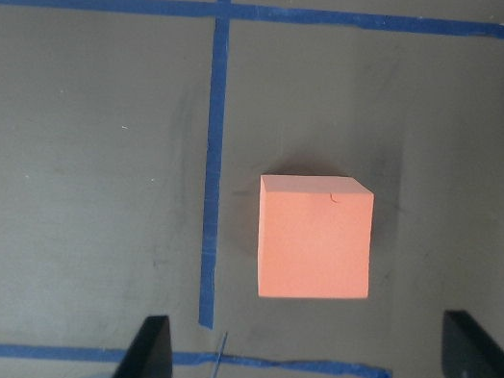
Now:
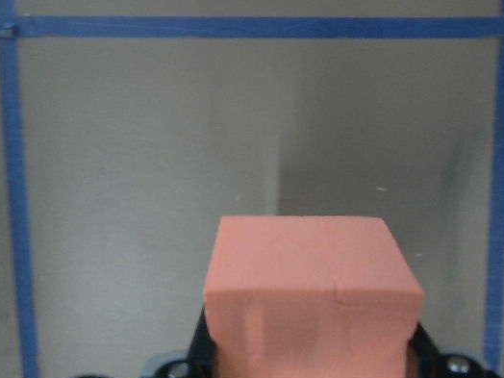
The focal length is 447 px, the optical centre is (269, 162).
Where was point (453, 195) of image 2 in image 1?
[181, 136]
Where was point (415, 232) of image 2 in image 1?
[152, 162]
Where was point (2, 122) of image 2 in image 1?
out of view
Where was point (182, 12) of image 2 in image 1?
out of view
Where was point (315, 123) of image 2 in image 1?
[74, 73]
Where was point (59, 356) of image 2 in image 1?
out of view
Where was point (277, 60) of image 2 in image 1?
[45, 22]
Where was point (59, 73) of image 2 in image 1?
out of view
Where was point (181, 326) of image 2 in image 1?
out of view
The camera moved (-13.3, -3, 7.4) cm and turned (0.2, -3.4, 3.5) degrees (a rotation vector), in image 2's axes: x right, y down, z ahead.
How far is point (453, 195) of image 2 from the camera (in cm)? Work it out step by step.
Match in image 1: (181, 136)
Lens distortion: small
With the camera's turn undone = (181, 136) rotated by (-0.2, 3.4, -3.5) degrees = (207, 142)
Parallax in x = 207 − 453 = -246 px
Pixels from centre = 207 − 269 = -62 px
Depth = (focal length × move right − pixels from centre × move ahead) ÷ parallax = (447 × (-13.3) − (-62) × 7.4) ÷ (-246) = (-5945.1 − (-458.8)) ÷ (-246) = -5486.3 ÷ (-246) = 22.3 cm
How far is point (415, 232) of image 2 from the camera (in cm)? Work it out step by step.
Match in image 1: (152, 162)
Lens distortion: small
With the camera's turn undone = (152, 162) rotated by (-0.2, 3.4, -3.5) degrees = (180, 170)
Parallax in x = 180 − 415 = -235 px
Pixels from centre = 180 − 269 = -89 px
Depth = (focal length × move right − pixels from centre × move ahead) ÷ parallax = (447 × (-13.3) − (-89) × 7.4) ÷ (-235) = (-5945.1 − (-658.6)) ÷ (-235) = -5286.5 ÷ (-235) = 22.5 cm
